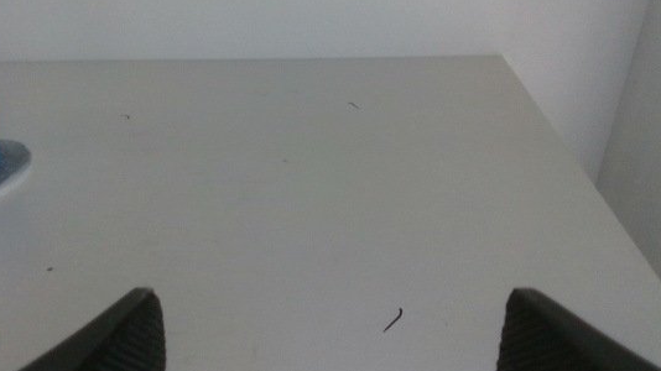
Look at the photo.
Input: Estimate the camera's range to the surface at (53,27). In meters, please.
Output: About 0.610 meters.
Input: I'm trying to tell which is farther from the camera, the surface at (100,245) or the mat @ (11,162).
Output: The mat @ (11,162).
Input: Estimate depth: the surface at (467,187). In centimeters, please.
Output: About 41.5 centimeters.
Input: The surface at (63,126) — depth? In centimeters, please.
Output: About 50.0 centimeters.
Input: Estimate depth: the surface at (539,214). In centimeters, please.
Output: About 38.6 centimeters.
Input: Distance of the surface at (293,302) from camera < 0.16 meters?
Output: No.
